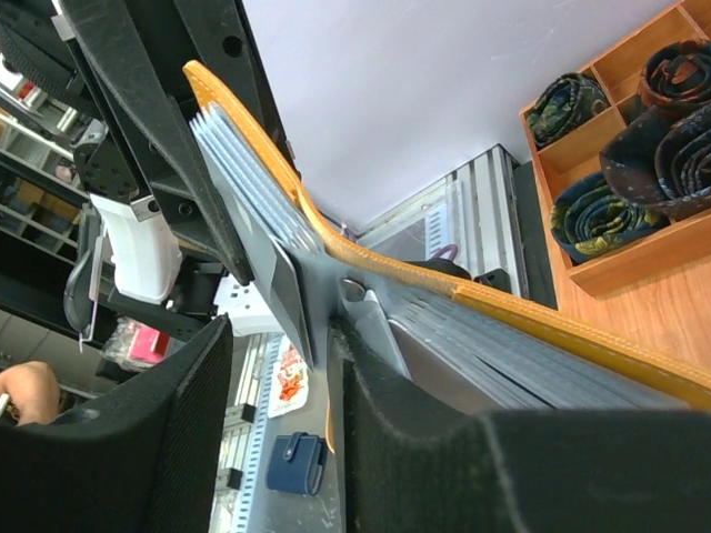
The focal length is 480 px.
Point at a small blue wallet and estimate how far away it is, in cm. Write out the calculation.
Position in the image: (298, 460)
Endpoints: (291, 493), (301, 432)
Size in pixels = sqrt((301 - 291)^2 + (493 - 432)^2) = 62 px
Real size ≈ 7.9 cm
Depth = focal length * real size / size in pixels = 480 * 7.9 / 62 = 61.2 cm
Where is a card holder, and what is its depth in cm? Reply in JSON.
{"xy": [544, 327], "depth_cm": 9.0}
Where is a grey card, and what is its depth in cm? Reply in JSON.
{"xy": [283, 279], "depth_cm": 12.4}
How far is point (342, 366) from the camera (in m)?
0.108
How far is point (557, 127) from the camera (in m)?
0.508
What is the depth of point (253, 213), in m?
0.120
